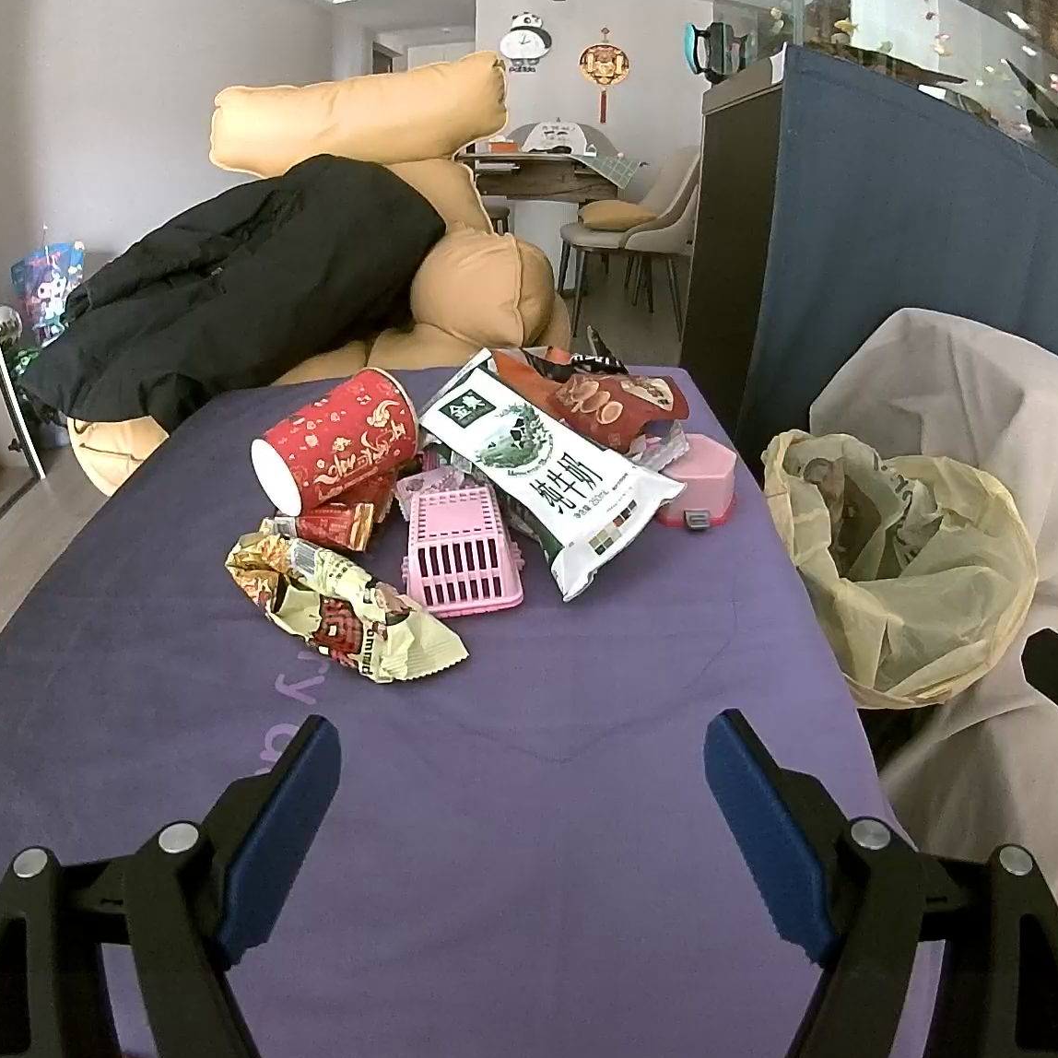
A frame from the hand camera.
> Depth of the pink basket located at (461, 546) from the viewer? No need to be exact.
Around 27 cm
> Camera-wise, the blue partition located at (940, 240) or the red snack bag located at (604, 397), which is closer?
The red snack bag
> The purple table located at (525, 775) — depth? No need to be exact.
Around 22 cm
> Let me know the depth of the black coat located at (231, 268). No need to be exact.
Around 67 cm
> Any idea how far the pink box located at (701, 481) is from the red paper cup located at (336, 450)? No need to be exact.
Around 21 cm
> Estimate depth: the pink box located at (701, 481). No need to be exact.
Around 32 cm
